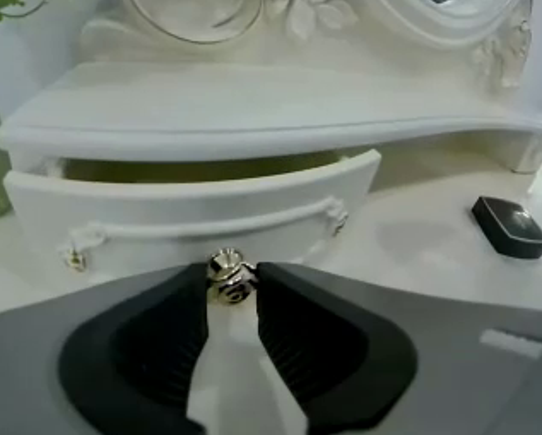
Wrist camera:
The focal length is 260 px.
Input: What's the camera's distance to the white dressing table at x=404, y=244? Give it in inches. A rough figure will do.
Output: It's roughly 8 inches from the lens.
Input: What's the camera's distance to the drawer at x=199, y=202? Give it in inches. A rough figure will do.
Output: It's roughly 4 inches from the lens.
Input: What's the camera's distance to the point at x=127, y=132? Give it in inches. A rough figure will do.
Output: It's roughly 3 inches from the lens.
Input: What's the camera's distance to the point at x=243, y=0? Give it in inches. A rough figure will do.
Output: It's roughly 6 inches from the lens.
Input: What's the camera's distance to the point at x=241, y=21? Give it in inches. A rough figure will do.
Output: It's roughly 7 inches from the lens.
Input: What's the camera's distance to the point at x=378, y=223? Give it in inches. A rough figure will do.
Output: It's roughly 9 inches from the lens.
